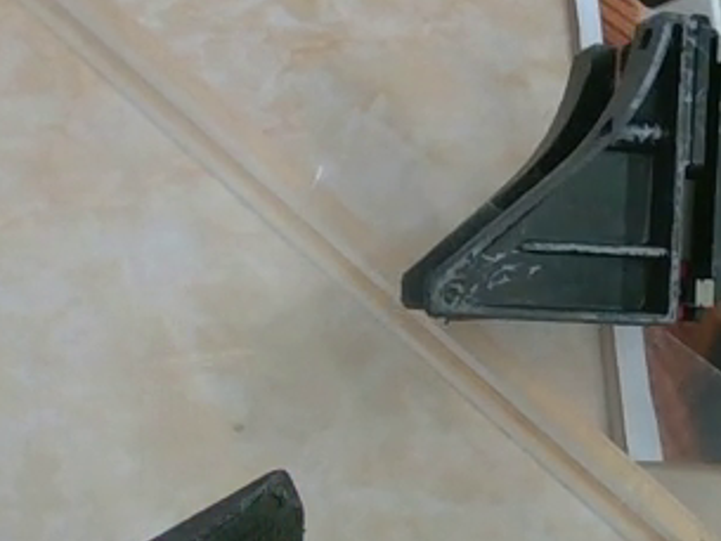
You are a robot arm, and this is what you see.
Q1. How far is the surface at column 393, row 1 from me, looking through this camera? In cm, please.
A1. 56

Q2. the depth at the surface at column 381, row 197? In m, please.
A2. 0.49

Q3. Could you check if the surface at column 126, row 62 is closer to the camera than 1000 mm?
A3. Yes

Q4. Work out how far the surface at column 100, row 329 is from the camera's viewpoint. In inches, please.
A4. 17

